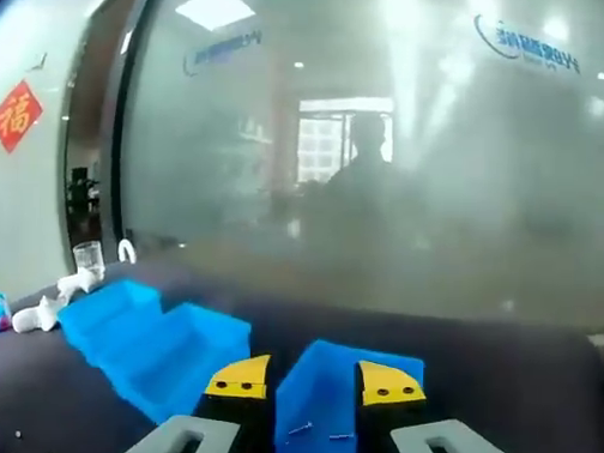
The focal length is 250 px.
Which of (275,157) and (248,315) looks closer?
(248,315)

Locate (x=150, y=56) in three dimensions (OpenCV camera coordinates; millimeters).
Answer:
(-478, -530, 551)

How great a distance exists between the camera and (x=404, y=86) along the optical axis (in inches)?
13.31

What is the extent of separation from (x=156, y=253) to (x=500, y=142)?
83.9 cm

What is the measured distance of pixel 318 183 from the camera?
16.80 inches

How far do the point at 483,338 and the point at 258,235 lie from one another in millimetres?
444

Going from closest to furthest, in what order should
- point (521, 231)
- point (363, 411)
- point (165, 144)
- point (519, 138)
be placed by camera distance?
1. point (363, 411)
2. point (519, 138)
3. point (521, 231)
4. point (165, 144)

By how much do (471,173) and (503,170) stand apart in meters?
0.06

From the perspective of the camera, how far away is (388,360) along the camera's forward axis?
0.698 ft

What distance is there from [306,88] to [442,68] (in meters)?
0.23

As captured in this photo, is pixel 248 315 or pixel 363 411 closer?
pixel 363 411

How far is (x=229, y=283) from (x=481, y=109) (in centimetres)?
57.1

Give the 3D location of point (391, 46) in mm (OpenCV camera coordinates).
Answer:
(141, -306, 328)

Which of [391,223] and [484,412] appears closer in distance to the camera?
[484,412]

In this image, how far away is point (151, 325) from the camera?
0.26 metres

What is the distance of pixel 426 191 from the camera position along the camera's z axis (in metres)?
0.36

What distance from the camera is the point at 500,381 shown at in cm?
19.4

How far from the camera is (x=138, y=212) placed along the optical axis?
65.8cm

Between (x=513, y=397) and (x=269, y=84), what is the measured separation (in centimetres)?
61.3

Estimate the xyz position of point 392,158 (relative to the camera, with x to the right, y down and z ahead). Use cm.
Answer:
(14.0, -10.8, 37.1)

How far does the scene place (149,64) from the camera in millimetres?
556

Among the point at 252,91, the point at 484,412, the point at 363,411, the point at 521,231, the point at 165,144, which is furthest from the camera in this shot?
the point at 165,144

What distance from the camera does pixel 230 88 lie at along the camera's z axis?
45.7 centimetres
